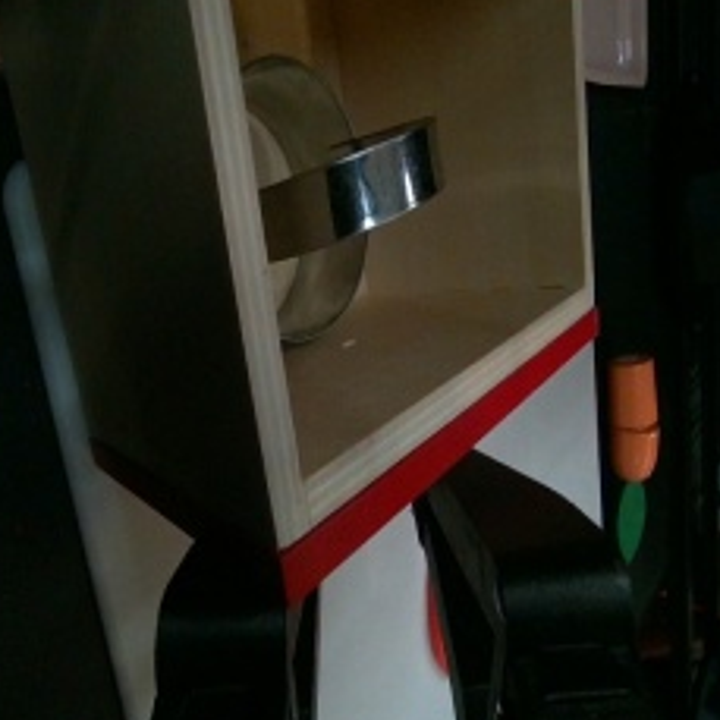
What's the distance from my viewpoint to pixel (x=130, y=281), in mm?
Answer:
Approximately 88 mm.
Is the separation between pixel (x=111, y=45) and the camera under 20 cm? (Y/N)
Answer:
Y
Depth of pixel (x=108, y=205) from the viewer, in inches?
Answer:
It's about 3.5 in away.
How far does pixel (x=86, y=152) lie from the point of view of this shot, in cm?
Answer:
It's 9.1 cm away.
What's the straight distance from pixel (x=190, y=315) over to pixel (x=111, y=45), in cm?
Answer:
Around 3.4 cm, point to point.
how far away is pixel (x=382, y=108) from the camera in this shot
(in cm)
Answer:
Roughly 16.1 cm.
